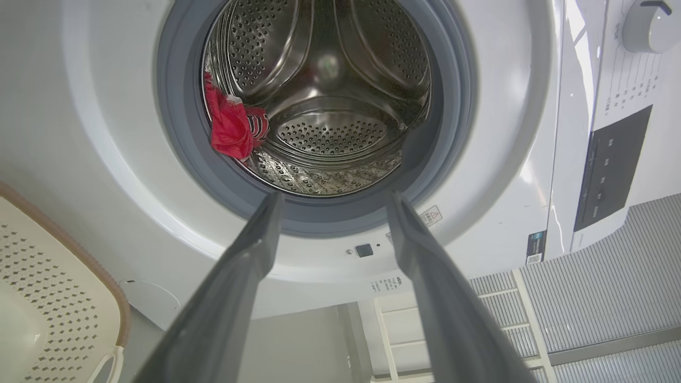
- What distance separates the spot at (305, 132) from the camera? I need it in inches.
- around 28.7 inches
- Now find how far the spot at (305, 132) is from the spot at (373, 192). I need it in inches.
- around 15.6 inches
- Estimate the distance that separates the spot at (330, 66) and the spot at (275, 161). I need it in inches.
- around 11.2 inches
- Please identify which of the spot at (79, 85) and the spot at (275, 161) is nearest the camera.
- the spot at (79, 85)
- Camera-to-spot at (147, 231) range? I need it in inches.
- around 14.2 inches
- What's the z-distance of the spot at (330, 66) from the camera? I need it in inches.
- around 24.7 inches
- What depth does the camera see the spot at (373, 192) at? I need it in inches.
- around 15.6 inches
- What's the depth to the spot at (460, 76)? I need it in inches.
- around 10.3 inches
